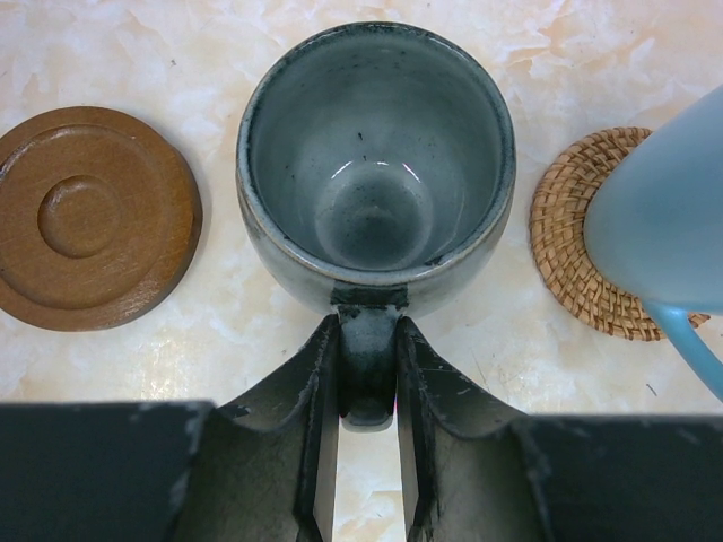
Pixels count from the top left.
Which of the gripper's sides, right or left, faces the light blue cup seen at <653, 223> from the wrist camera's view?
right
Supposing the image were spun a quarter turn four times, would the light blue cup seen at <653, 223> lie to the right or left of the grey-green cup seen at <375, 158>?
right
